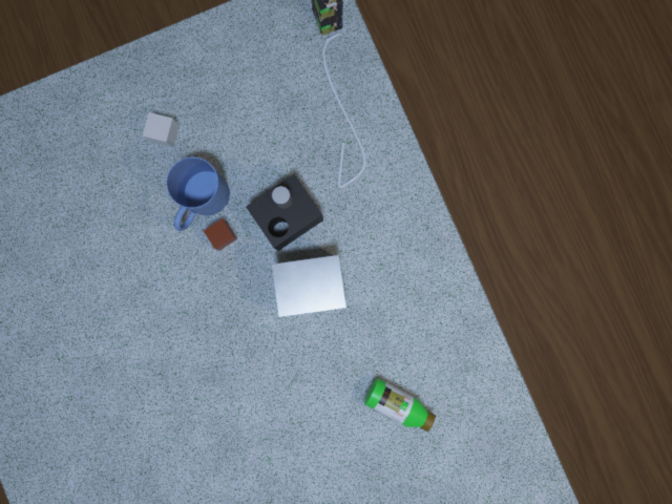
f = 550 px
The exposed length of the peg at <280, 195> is 5.0 centimetres.
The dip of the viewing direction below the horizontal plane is 86°.
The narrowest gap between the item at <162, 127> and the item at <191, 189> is 6.0 centimetres.
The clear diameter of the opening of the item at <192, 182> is 7.6 centimetres.
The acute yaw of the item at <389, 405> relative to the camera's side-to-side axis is 28°.
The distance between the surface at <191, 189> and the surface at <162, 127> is 10.9 centimetres.
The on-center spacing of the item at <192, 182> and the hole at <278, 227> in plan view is 14.2 centimetres.
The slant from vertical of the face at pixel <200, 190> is 90°.
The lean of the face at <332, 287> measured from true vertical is 90°.
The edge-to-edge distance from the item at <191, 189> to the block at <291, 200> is 4.3 centimetres.
